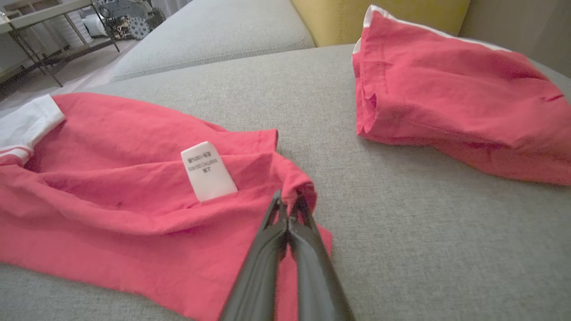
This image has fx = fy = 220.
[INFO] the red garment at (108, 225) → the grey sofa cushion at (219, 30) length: 24.0 inches
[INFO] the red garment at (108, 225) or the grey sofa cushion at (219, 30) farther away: the grey sofa cushion
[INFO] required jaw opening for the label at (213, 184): 0.9 inches
